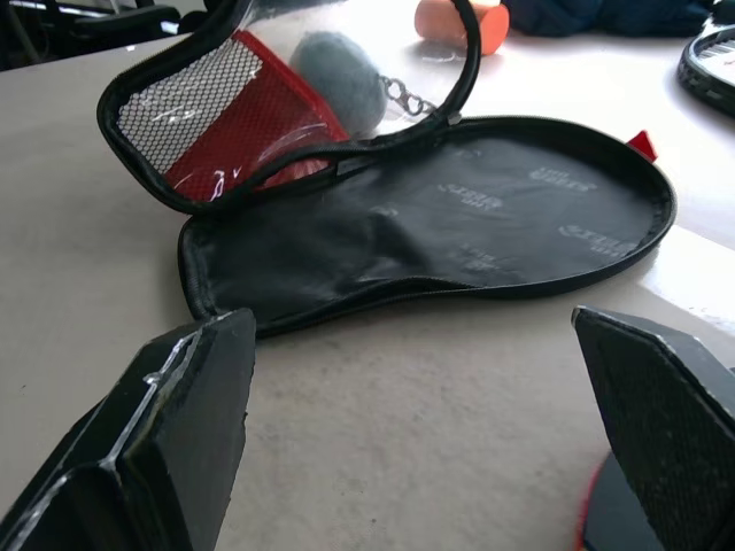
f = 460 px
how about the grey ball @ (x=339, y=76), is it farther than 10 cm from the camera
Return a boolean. true
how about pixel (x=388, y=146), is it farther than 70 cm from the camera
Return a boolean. false
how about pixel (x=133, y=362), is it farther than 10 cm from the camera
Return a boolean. false
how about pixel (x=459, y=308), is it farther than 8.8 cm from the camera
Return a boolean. true
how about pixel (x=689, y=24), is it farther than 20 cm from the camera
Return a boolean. true
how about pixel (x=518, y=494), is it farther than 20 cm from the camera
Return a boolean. false
